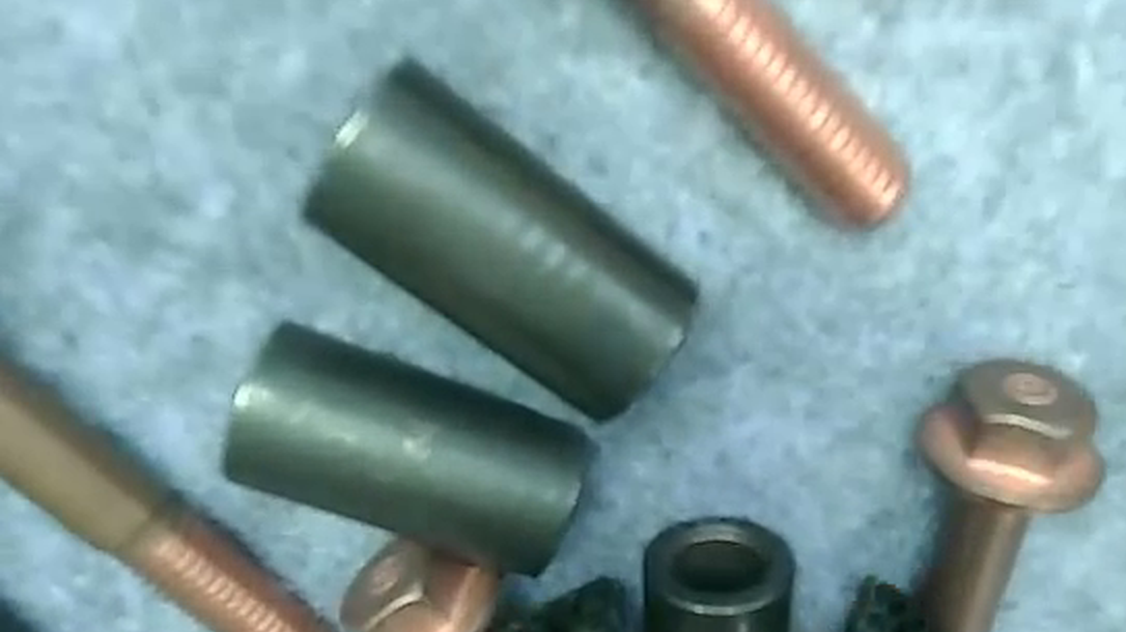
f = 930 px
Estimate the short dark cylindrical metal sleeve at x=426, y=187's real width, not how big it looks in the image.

Approximately 1.6 cm.

